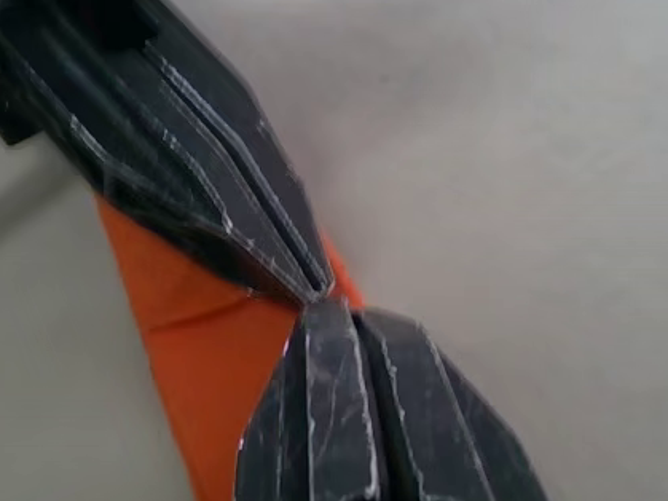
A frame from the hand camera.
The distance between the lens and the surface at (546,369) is 10.6 centimetres.
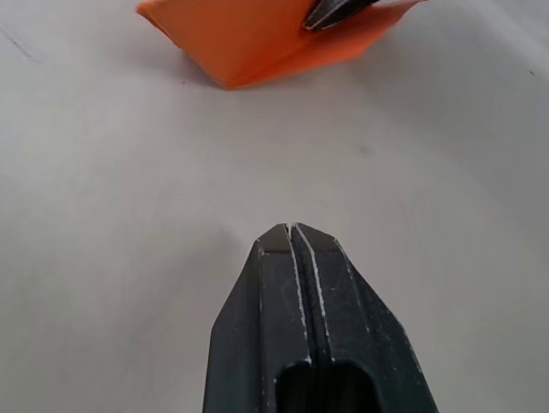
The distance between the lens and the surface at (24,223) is 10.4 centimetres.
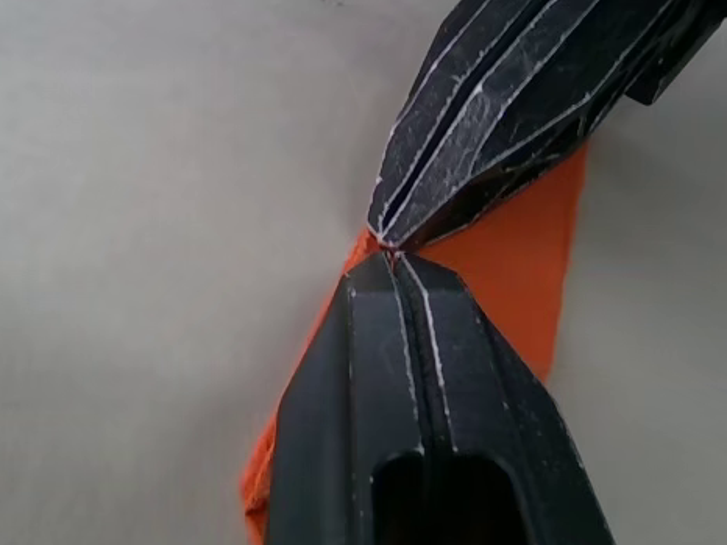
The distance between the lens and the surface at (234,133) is 12.4 centimetres.
